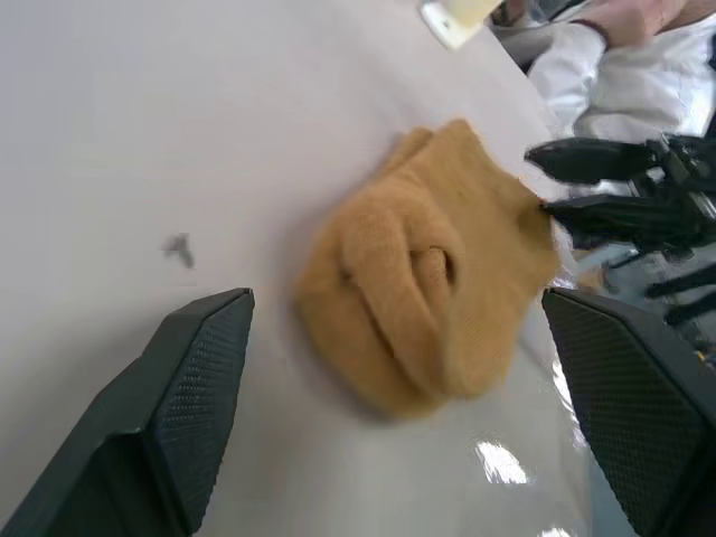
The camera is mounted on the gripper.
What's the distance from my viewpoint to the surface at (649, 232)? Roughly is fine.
Approximately 211 mm.
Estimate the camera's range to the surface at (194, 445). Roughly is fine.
Approximately 68 mm.
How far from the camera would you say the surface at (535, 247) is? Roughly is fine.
Approximately 216 mm.
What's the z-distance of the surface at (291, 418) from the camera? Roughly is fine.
Approximately 101 mm.
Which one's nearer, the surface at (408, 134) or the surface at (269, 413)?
The surface at (269, 413).
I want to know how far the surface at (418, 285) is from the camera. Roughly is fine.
Approximately 121 mm.
